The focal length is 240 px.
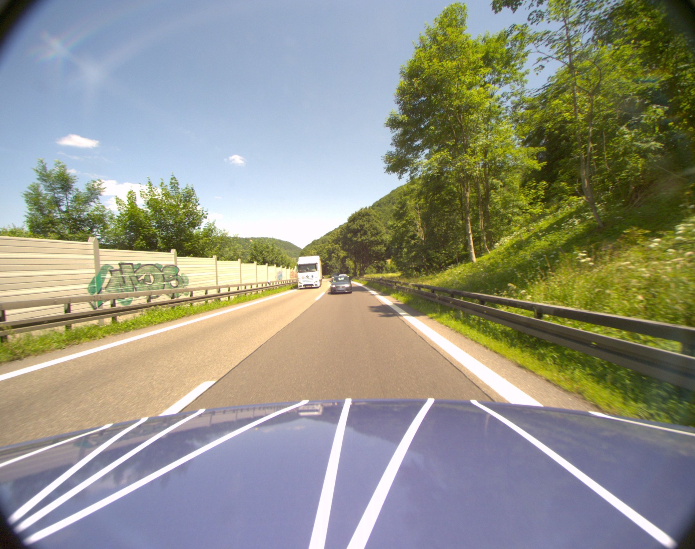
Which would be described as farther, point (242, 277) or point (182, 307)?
point (242, 277)

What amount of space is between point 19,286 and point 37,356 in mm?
2917

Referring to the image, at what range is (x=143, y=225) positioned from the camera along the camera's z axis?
1408cm

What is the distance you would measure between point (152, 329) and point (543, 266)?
13.7 m

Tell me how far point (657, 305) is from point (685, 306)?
0.83 meters

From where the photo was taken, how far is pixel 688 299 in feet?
10.8

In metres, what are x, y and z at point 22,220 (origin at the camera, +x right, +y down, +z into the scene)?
(-12.44, -2.16, 9.30)

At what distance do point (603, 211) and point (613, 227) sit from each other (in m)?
2.97

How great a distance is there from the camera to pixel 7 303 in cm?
643

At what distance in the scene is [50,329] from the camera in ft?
20.0

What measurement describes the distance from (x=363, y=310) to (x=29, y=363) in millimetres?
9341

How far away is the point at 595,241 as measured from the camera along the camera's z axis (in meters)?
8.21

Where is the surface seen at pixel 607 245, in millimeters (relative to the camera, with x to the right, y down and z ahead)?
(7491, -921, 7058)

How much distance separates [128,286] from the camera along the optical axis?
9942 mm

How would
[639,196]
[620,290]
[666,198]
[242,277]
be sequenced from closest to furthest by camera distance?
[620,290] → [666,198] → [639,196] → [242,277]

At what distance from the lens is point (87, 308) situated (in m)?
8.40

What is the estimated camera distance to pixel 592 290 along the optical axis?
177 inches

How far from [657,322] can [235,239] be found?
29.2 metres

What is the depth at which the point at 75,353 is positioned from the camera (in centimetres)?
594

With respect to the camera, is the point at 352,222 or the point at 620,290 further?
the point at 352,222

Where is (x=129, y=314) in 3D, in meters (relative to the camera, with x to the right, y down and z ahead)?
(-7.43, 1.24, 8.26)

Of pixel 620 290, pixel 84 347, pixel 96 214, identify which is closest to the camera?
pixel 620 290

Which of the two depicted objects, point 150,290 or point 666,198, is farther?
point 150,290
